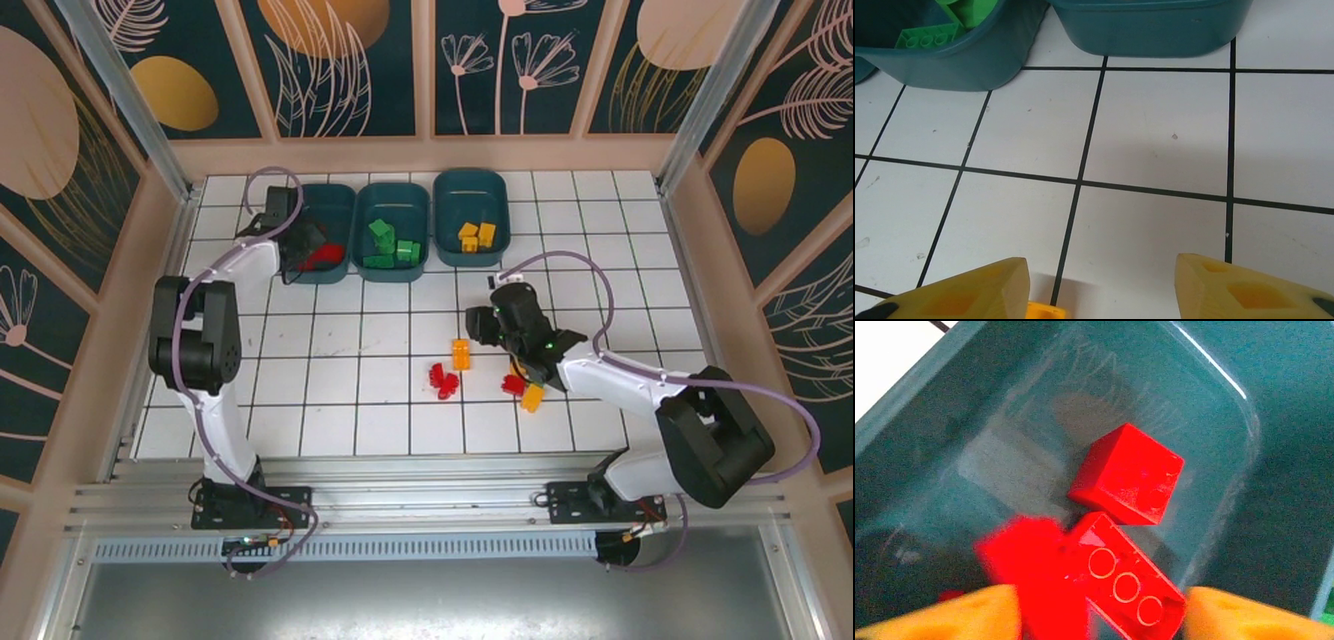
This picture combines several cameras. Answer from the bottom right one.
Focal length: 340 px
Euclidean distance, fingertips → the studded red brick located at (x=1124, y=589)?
Estimated at 6.0 centimetres.
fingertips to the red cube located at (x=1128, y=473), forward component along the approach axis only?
Estimated 5.6 centimetres.
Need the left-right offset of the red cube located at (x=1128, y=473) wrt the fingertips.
Estimate: 1.1 centimetres to the right.
